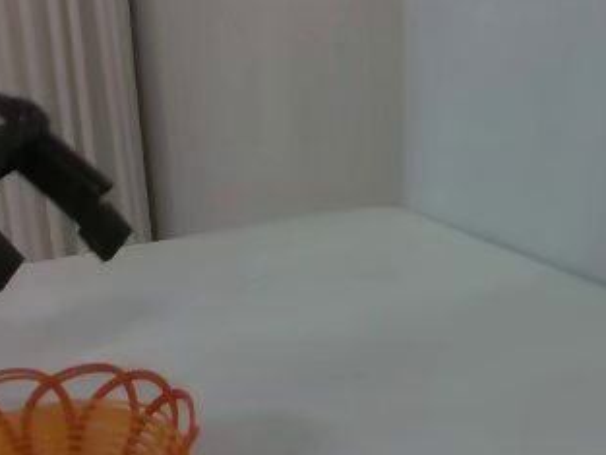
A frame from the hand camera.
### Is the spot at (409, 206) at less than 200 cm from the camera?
yes

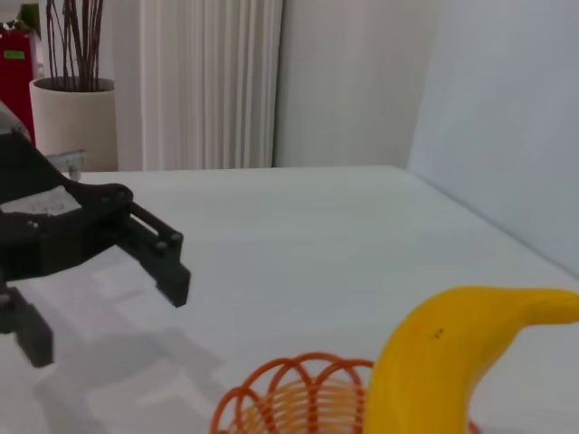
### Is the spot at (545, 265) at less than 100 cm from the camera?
yes

